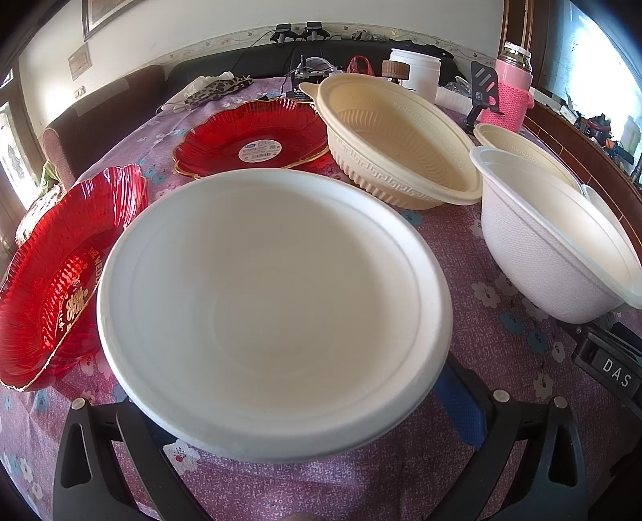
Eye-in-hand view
The distance between the lens and the purple flowered tablecloth near x=502, y=333 is 4.4in.
Looking at the black phone stand near x=484, y=90 and the spot at pixel x=362, y=349, the one further back is the black phone stand near x=484, y=90.
The camera sees the large white bowl near x=273, y=313 at a depth of 3.8in.
